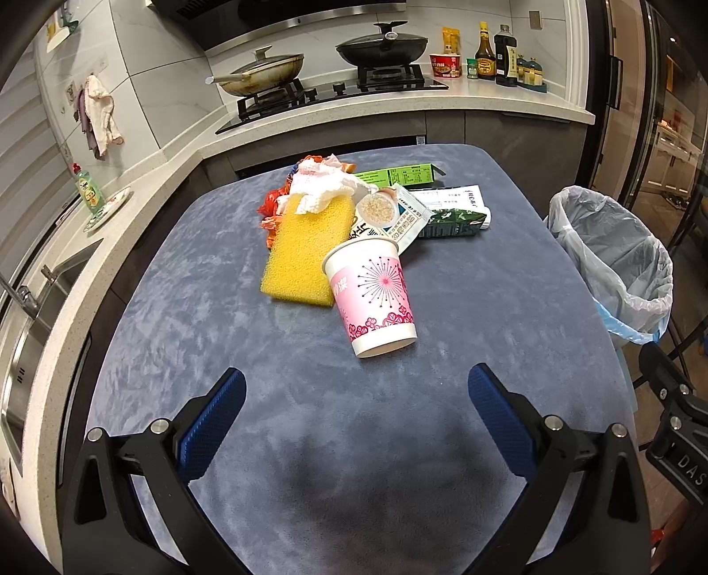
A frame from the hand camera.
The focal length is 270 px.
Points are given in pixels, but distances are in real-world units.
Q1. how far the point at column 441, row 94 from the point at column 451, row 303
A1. About 64.7 cm.

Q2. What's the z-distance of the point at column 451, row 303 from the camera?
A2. About 25.2 cm.

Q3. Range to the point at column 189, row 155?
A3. About 62.4 cm.

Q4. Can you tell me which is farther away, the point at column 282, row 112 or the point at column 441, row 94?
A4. The point at column 282, row 112.

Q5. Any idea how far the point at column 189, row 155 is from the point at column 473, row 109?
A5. About 82.6 cm.

